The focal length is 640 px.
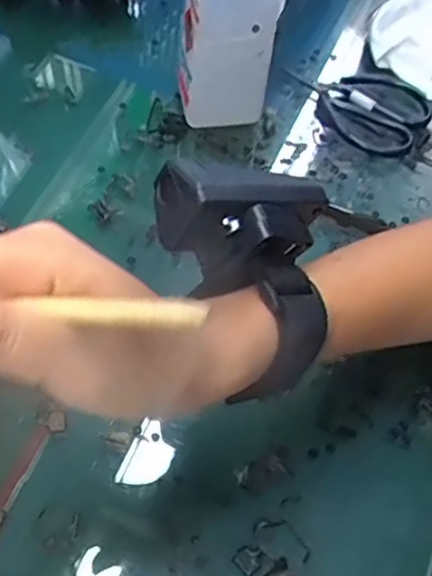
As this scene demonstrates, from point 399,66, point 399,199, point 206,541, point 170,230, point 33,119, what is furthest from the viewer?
point 33,119

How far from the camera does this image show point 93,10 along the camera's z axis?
54.8 centimetres

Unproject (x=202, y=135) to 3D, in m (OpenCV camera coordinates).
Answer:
(-0.010, -0.108, 0.467)

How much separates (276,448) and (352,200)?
0.19 m

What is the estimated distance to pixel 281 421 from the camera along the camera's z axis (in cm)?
35.4

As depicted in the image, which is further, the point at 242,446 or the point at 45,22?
the point at 45,22

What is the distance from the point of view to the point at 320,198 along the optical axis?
0.910 ft

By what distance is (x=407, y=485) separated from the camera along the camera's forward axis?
1.136 feet

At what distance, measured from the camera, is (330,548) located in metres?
0.32

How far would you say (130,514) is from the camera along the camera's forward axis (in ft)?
1.05

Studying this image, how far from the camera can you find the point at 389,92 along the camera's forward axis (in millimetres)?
498

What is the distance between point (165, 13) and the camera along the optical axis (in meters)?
0.56

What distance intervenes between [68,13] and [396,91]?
270mm

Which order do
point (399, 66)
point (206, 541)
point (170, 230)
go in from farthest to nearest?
1. point (399, 66)
2. point (206, 541)
3. point (170, 230)

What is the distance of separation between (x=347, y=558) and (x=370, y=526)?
22mm

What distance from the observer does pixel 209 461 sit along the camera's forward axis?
339 mm

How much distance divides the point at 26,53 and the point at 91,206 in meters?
0.26

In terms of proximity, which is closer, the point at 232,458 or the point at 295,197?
the point at 295,197

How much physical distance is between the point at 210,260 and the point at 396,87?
0.31 meters

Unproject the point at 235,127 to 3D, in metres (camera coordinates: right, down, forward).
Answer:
(0.013, -0.114, 0.470)

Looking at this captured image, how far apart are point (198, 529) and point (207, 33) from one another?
29.4 centimetres

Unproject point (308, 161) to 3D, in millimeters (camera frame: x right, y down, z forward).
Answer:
(65, -88, 465)

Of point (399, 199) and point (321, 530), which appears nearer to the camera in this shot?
point (321, 530)
